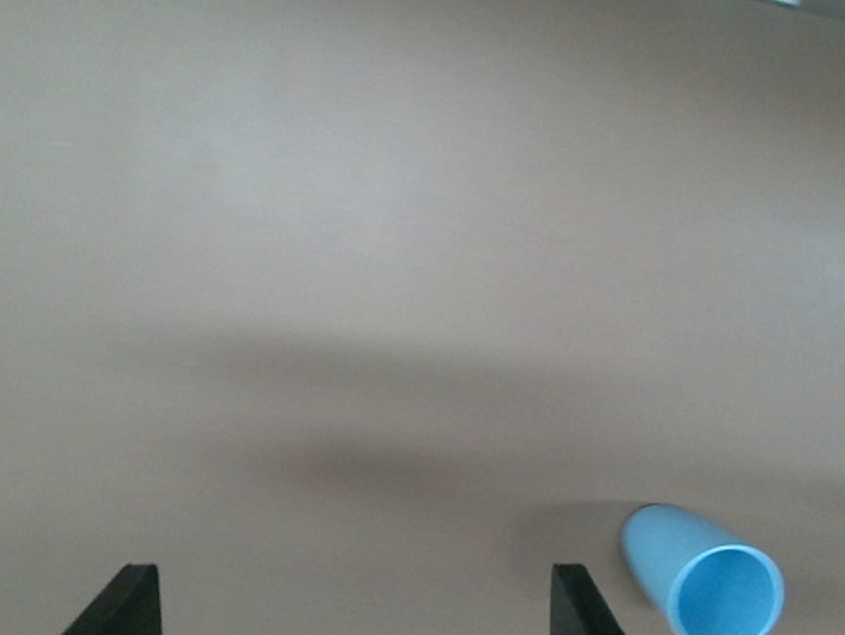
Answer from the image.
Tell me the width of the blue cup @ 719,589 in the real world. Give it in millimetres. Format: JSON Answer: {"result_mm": 76}
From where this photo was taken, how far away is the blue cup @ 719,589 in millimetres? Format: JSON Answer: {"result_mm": 489}
